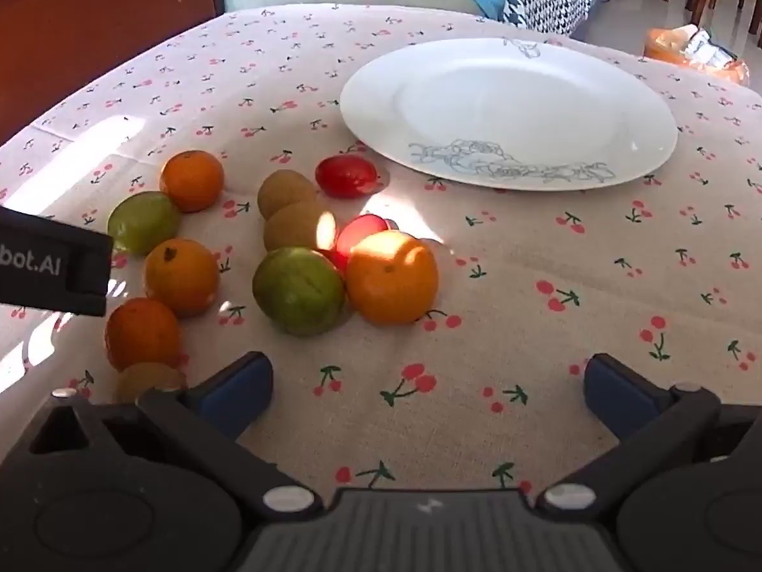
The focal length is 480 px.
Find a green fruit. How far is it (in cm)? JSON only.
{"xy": [297, 288], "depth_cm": 15.3}
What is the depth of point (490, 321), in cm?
17.1
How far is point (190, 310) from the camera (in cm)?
16.4
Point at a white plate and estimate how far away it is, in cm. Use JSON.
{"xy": [497, 114], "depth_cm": 28.2}
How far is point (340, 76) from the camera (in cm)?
33.6
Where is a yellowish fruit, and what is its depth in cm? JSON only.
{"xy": [283, 189], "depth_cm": 19.9}
